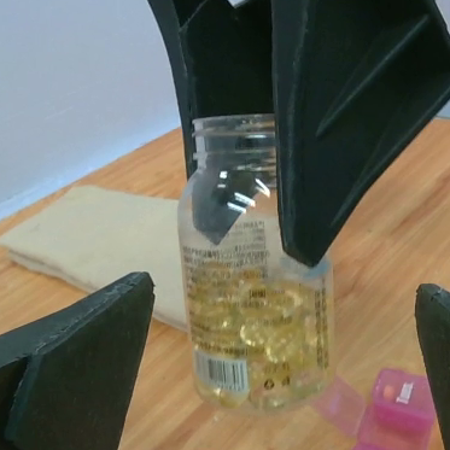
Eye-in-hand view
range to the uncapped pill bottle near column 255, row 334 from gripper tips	2 cm
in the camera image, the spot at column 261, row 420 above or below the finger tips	below
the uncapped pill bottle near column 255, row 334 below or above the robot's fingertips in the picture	below
